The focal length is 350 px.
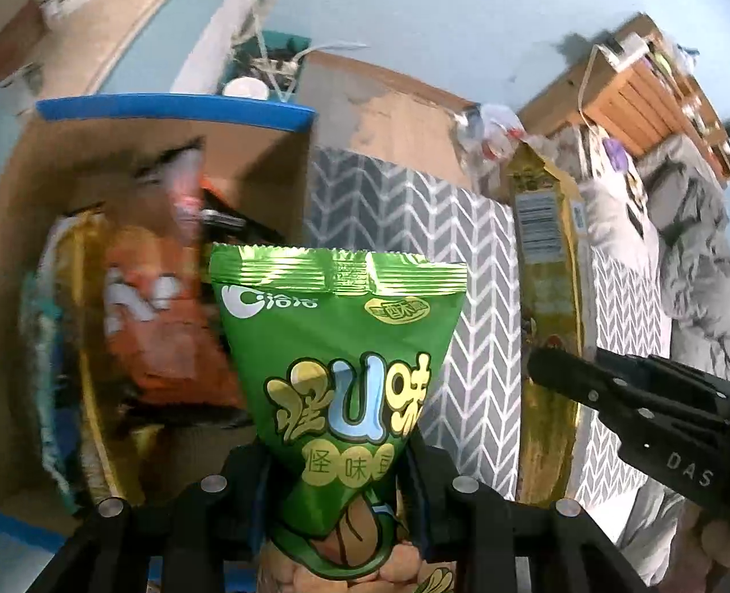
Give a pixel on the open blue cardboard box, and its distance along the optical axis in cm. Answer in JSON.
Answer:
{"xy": [167, 106], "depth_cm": 18.9}

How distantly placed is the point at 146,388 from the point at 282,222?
0.189 meters

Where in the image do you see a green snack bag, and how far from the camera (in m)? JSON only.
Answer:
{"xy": [344, 376], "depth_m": 0.081}

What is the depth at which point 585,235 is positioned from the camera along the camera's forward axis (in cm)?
15.5

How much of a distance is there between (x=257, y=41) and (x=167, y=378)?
1.346m

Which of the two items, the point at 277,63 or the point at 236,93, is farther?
the point at 277,63

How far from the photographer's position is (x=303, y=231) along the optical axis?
19.1cm

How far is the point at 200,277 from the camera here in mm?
164

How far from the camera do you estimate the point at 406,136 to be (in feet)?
4.166

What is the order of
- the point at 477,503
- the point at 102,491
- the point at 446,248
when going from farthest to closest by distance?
the point at 446,248
the point at 102,491
the point at 477,503

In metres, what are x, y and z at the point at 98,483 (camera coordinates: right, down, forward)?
(-0.162, 0.112, 0.147)

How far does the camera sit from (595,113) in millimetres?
988

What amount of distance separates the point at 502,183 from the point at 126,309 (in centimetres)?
131.5

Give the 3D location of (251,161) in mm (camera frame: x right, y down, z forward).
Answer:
(-91, -113, 266)

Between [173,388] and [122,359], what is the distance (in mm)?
30

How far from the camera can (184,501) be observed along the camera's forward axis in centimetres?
6.2

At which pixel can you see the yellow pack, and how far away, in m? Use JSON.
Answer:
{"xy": [548, 307], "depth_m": 0.163}

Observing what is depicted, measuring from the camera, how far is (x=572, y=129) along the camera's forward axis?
107.7 cm

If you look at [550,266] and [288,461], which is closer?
[288,461]

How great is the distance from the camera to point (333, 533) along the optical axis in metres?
0.079
